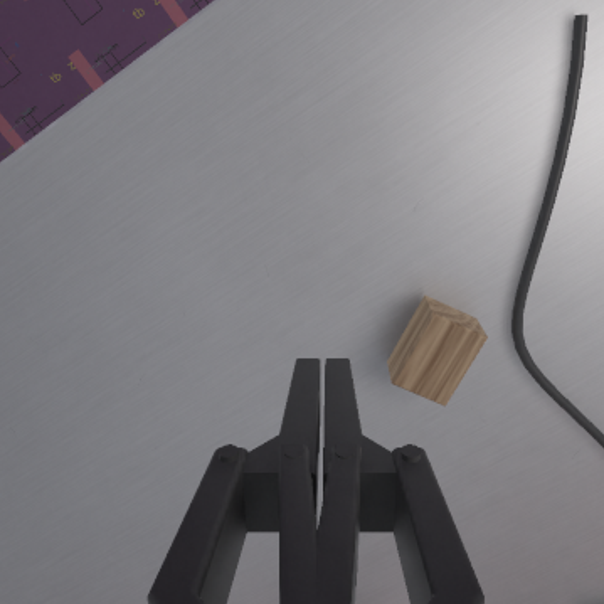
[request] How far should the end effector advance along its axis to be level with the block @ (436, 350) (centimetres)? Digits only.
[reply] 9.5
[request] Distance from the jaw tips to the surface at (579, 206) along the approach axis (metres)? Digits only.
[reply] 0.122
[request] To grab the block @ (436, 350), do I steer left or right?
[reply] right
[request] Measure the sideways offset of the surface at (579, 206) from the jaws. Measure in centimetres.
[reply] right 12.8
